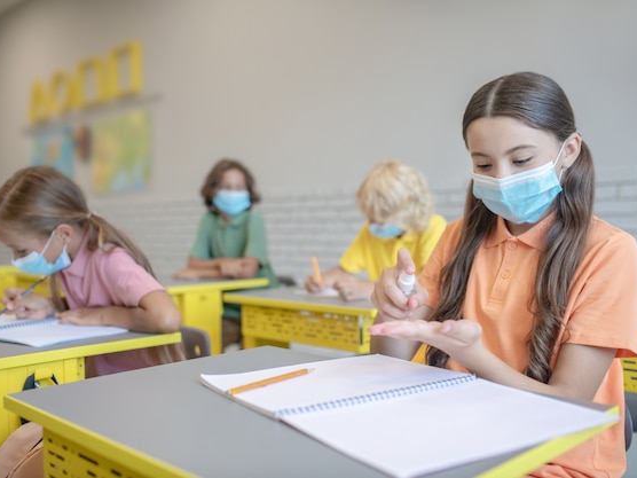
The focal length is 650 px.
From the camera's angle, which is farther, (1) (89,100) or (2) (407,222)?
(1) (89,100)

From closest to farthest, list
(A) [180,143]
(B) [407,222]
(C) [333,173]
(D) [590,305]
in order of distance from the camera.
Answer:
(D) [590,305]
(B) [407,222]
(C) [333,173]
(A) [180,143]

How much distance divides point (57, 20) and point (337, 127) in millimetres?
4129

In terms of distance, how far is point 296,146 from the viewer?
448 cm

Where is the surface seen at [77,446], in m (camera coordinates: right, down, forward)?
(-0.33, 0.28, 0.88)

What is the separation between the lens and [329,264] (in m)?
4.22

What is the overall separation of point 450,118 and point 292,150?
1.28 m

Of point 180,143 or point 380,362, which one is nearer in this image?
point 380,362

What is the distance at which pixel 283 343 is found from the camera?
9.34 ft

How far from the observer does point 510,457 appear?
0.68 meters

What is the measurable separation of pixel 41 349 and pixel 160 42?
15.1 feet

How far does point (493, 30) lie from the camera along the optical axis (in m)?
3.37

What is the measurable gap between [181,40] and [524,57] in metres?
3.11

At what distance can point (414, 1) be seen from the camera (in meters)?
3.73

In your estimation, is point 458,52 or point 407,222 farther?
point 458,52

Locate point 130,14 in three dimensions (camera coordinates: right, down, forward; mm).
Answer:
(-1694, -2018, 5855)

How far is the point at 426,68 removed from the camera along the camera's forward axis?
3.68 metres

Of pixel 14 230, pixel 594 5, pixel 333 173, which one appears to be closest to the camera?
pixel 14 230

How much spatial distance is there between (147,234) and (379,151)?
2656 mm

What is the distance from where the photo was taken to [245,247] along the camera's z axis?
11.1ft

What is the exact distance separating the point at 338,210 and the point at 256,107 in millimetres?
1155

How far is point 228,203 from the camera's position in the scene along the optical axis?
11.1ft

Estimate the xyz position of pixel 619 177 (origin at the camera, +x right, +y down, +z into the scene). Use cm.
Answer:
(135, -28, 296)
